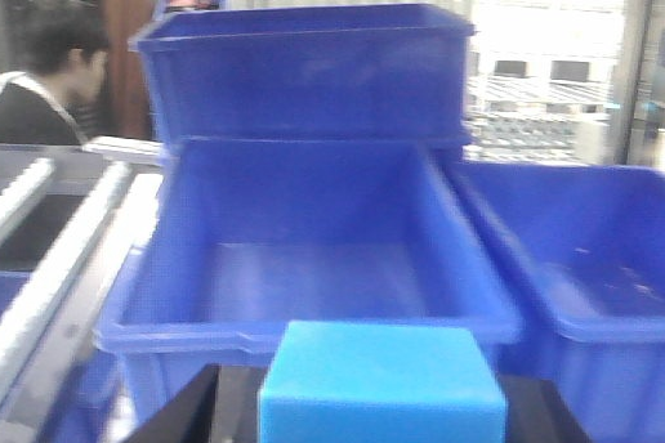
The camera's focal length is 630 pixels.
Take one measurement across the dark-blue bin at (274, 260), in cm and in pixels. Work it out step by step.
Actual size ≈ 36.4 cm
Edge pixels: (112, 288), (470, 228)
Apparent size = sqrt((470 - 112)^2 + (288 - 228)^2) = 363 px
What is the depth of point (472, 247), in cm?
65.0
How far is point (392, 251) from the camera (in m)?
0.96
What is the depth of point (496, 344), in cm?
54.8
